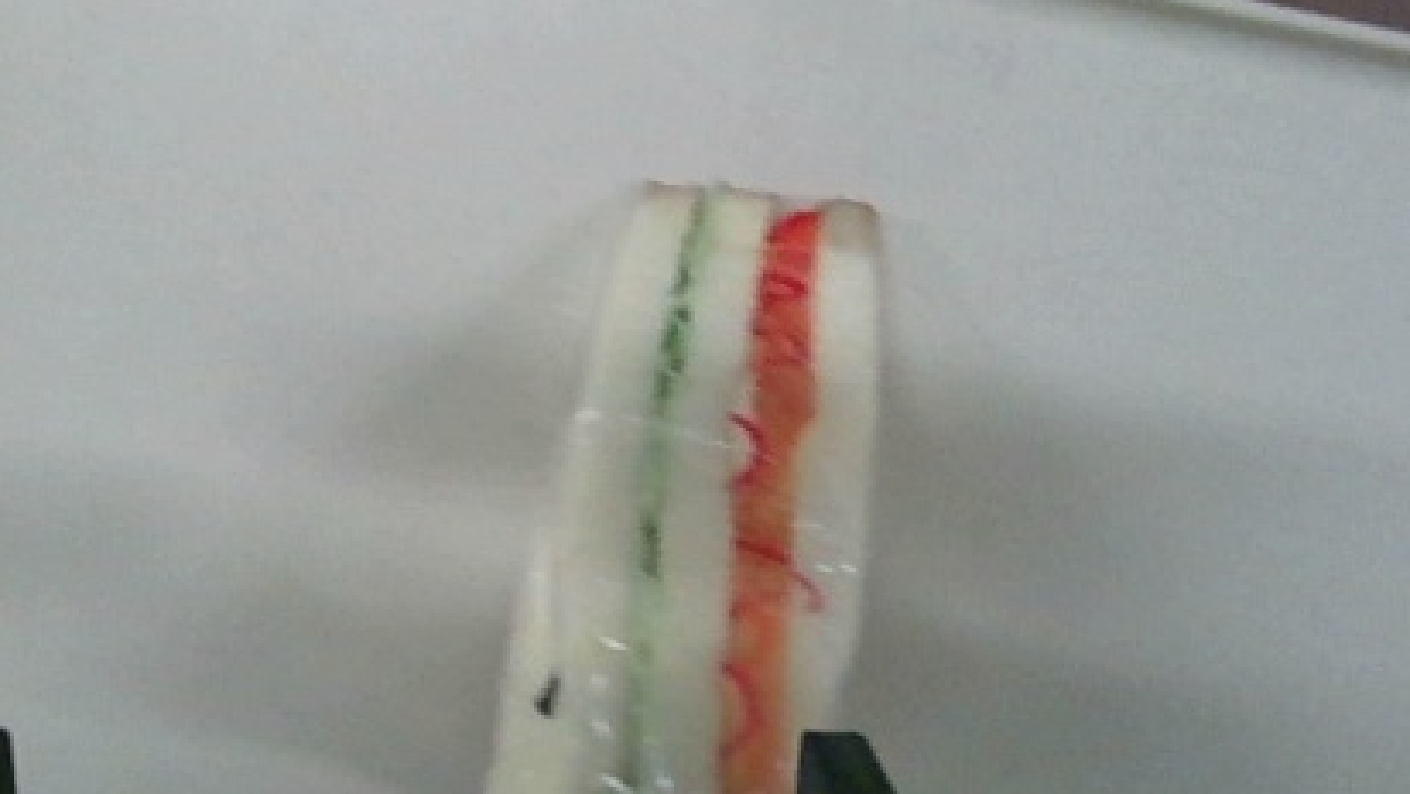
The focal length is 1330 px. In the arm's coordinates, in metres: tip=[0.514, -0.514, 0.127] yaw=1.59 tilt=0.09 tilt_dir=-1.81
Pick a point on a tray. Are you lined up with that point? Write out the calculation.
Tray: at (251, 118)
Spot straight below the gripper: (502, 490)
Gap right in the image ≈ -0.050 m
Gap up in the image ≈ 0.079 m
Image right, in the arm's axes = (cos(yaw), sin(yaw)) = (cos(1.59), sin(1.59)) = (-0.019, 1.000)
Image up, in the arm's axes = (-sin(yaw), cos(yaw)) = (-1.000, -0.019)
Move = gap right × image right + gap up × image up = -0.050 × (-0.019, 1.000) + 0.079 × (-1.000, -0.019) = (-0.078, -0.052) m
New position = tip + move = (0.514, -0.514) + (-0.078, -0.052) = (0.436, -0.566) m
Length of the move = √((-0.078)² + (-0.052)²) = 0.094 m
Lined up (within 0.02 m)? 0.094 ≥ 0.02, so no
